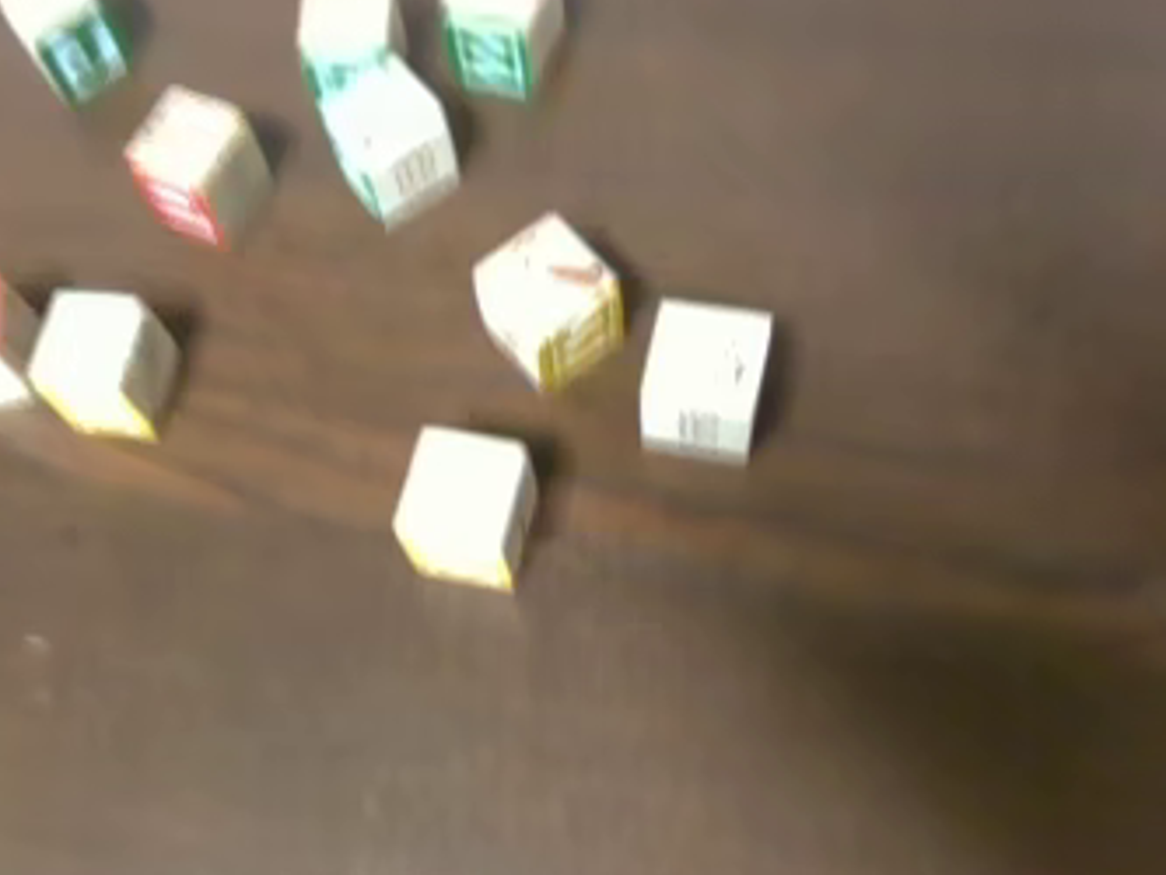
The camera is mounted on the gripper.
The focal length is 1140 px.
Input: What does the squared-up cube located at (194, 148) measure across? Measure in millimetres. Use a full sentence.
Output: The width across the squared-up cube located at (194, 148) works out to 44 mm.
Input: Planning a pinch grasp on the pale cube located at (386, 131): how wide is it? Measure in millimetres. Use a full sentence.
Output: The estimated width of the pale cube located at (386, 131) is 35 mm.
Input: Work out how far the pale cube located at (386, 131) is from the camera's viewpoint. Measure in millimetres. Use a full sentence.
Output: The pale cube located at (386, 131) has a depth from the camera of 345 mm.
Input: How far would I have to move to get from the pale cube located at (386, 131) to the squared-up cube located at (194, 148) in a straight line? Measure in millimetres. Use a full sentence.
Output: As the crow flies, the pale cube located at (386, 131) to the squared-up cube located at (194, 148) is 62 mm.
